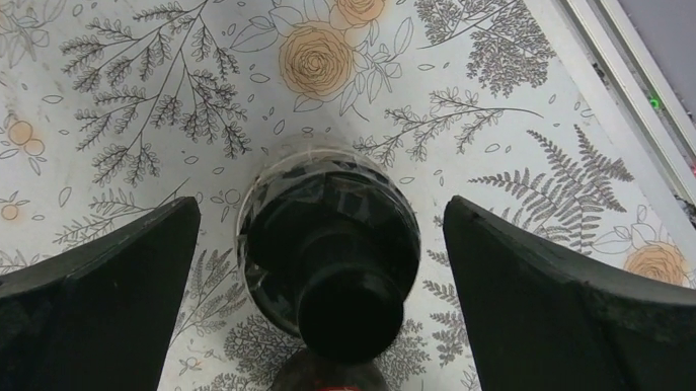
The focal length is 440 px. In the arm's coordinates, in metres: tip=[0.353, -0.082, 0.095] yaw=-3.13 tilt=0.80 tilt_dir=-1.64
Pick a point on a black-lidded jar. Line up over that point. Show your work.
Black-lidded jar: pixel (327, 236)
Spot straight below the gripper: (319, 206)
Error right in the image ≈ 0.001 m
Error up in the image ≈ -0.003 m
Image right, in the arm's axes = (cos(yaw), sin(yaw)) = (cos(-3.13), sin(-3.13)) = (-1.000, -0.012)
Image up, in the arm's axes = (-sin(yaw), cos(yaw)) = (0.012, -1.000)
Move = error right × image right + error up × image up = 0.001 × (-1.000, -0.012) + (-0.003) × (0.012, -1.000) = (-0.001, 0.003) m
Target = tip + move = (0.353, -0.082) + (-0.001, 0.003) = (0.352, -0.079) m
Distance to move = √((-0.001)² + 0.003²) = 0.003 m
Lined up before the move (within 0.02 m)? 0.003 < 0.02, so yes
